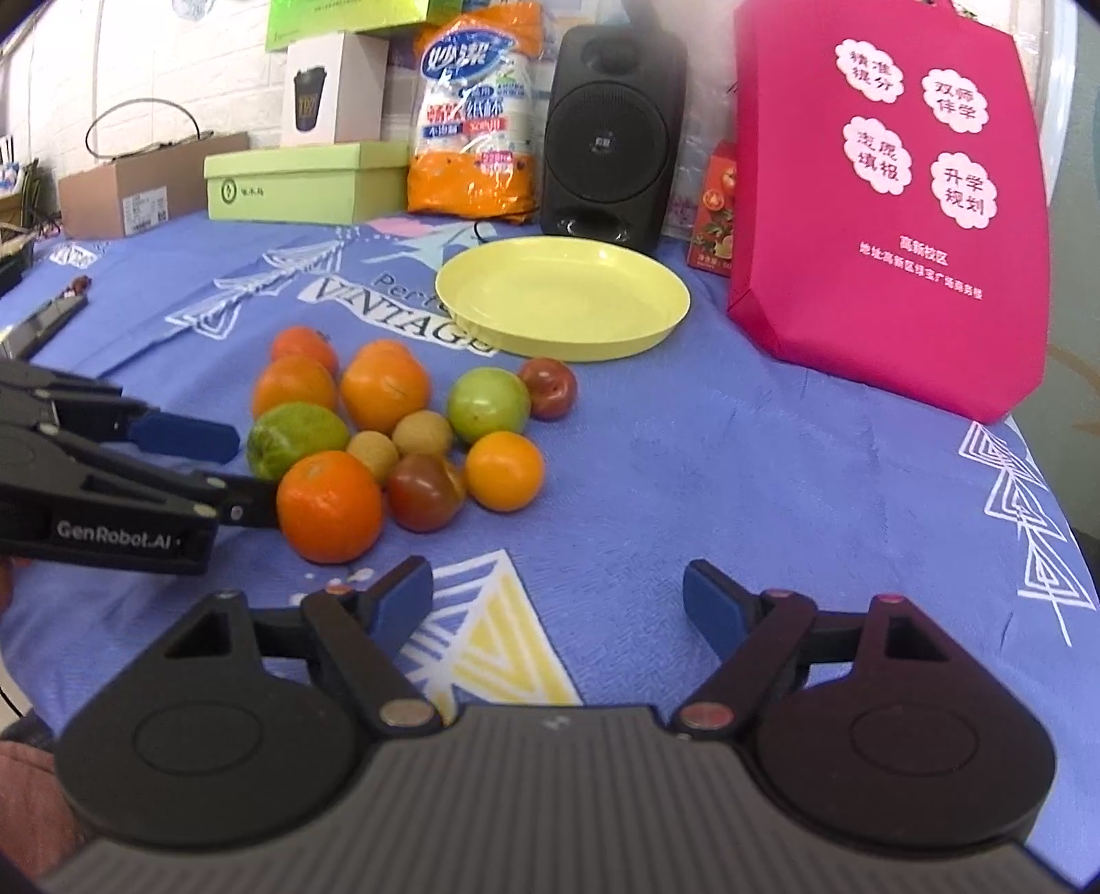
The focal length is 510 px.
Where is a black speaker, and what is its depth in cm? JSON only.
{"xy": [620, 82], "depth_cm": 37.3}
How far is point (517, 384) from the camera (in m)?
0.231
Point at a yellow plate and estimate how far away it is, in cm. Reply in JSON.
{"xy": [533, 296], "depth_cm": 37.2}
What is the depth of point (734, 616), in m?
0.099
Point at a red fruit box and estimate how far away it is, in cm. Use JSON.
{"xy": [712, 237], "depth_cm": 43.5}
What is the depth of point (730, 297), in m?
0.378
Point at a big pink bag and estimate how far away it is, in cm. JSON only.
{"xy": [892, 252], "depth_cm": 30.9}
